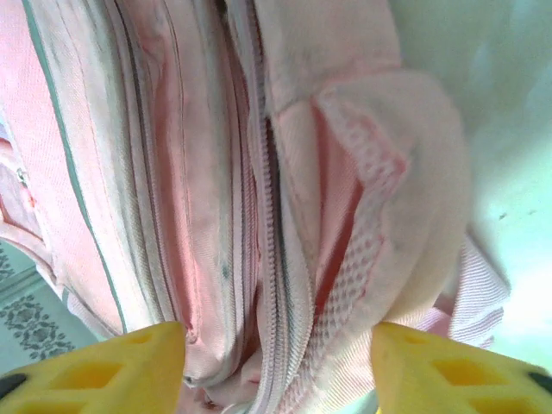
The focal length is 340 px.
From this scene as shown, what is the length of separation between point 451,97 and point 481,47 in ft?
0.052

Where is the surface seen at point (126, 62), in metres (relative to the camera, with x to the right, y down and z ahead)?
(-0.052, -0.051, 0.116)

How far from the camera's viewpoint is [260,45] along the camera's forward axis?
102 mm

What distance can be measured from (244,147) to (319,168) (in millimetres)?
31

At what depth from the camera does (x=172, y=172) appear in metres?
0.133

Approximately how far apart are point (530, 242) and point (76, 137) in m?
0.181

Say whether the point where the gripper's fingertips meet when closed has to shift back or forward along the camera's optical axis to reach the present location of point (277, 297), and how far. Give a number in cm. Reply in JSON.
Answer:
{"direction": "forward", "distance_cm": 2.4}

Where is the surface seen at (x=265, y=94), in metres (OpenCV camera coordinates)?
(-0.003, -0.036, 0.104)

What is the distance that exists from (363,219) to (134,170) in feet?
0.287

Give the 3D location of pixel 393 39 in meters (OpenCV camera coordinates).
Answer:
(0.037, -0.054, 0.107)

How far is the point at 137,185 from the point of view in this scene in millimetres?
131

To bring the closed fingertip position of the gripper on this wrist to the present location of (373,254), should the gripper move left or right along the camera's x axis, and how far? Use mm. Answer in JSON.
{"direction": "right", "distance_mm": 26}

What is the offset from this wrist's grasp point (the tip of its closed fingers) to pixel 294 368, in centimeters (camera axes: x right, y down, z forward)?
(0.6, 2.1, 2.7)

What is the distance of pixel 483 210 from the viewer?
0.120m

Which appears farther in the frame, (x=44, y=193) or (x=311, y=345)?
(x=44, y=193)

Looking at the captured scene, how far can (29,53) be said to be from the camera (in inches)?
6.03

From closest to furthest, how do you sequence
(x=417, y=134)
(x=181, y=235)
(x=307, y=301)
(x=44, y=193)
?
(x=417, y=134), (x=307, y=301), (x=181, y=235), (x=44, y=193)

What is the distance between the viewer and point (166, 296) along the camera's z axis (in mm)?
152

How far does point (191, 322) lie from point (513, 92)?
0.511 feet

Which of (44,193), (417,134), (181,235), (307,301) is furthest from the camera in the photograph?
(44,193)

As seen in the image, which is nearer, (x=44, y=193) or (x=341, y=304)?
(x=341, y=304)

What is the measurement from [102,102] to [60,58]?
2.9 centimetres

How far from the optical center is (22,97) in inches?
6.98

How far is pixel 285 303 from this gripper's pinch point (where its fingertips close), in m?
0.023

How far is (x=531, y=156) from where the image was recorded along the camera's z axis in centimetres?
10.3

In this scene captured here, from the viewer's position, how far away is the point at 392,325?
8.6 cm

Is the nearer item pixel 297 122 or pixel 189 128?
pixel 297 122
